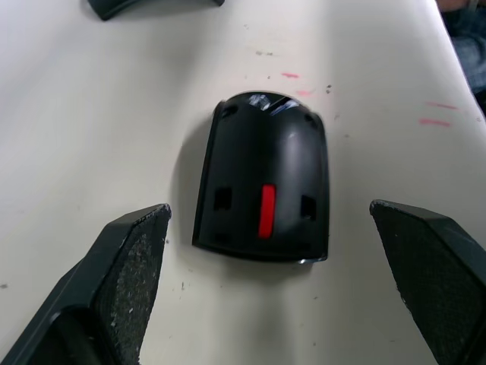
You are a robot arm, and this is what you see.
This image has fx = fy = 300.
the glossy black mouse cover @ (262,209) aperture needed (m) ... 0.06
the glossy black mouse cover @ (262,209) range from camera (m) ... 0.12
